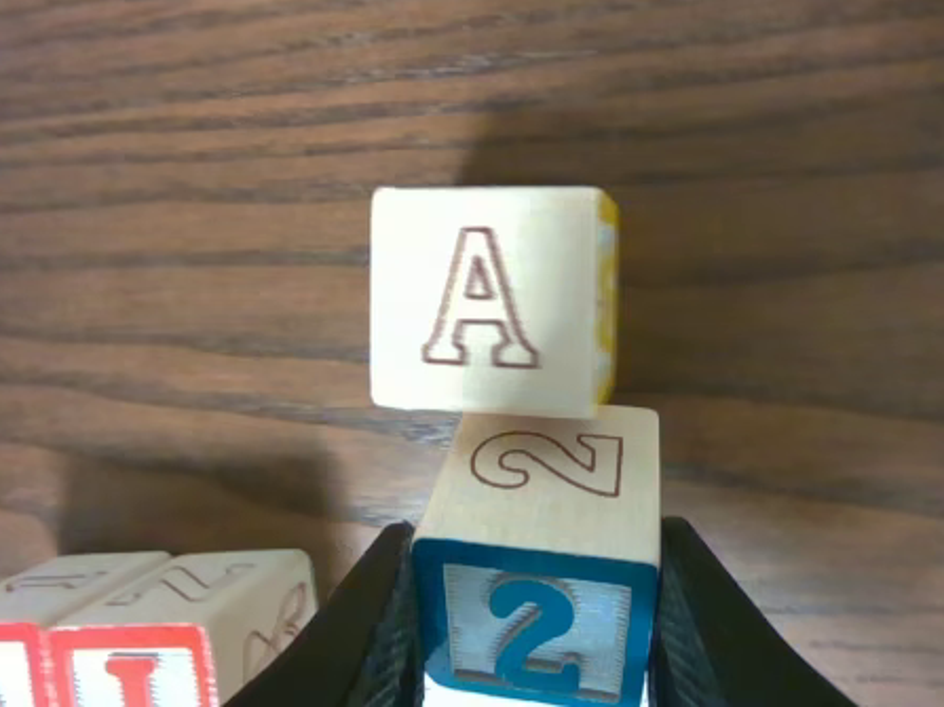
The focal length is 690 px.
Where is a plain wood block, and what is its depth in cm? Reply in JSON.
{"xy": [495, 256], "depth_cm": 8.7}
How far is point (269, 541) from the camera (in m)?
0.13
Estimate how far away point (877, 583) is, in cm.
10.8
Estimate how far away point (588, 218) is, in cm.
8.5
